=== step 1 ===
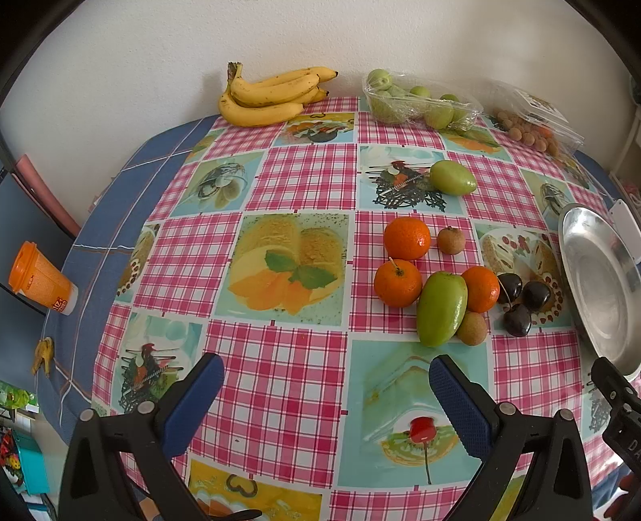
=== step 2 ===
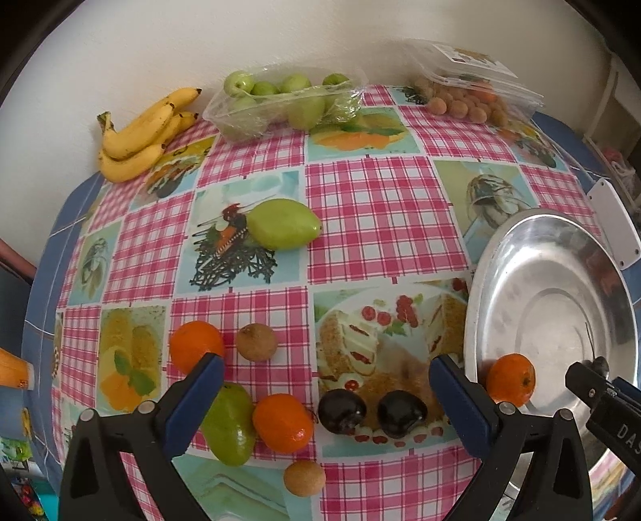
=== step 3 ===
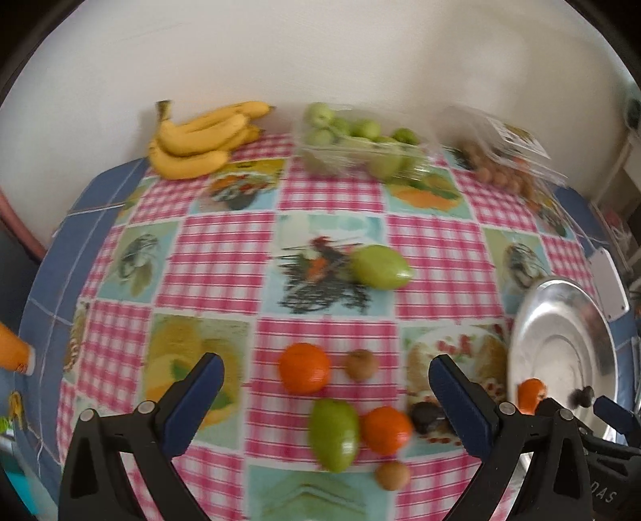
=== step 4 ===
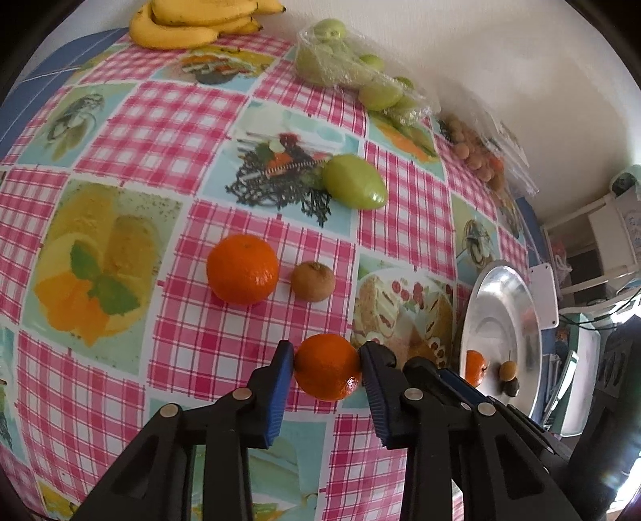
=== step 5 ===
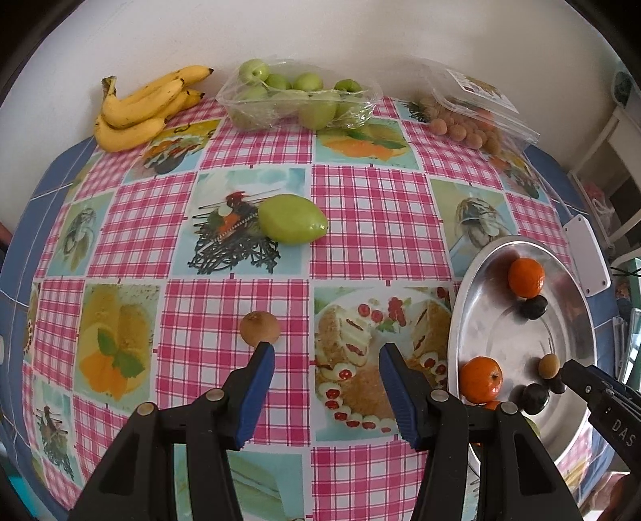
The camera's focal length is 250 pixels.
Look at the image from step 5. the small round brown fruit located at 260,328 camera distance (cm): 15
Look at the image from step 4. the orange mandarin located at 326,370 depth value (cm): 11
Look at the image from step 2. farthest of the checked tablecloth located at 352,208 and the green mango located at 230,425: checked tablecloth
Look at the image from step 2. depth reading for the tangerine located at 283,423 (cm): 11
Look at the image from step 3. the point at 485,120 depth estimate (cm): 28
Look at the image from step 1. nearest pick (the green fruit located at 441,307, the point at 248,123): green fruit located at 441,307
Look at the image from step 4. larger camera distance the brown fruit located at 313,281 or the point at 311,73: point at 311,73
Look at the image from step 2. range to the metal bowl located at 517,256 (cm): 16
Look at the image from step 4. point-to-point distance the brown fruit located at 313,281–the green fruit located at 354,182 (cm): 8
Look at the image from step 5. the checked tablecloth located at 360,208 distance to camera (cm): 22
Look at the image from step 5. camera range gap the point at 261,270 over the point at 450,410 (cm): 13
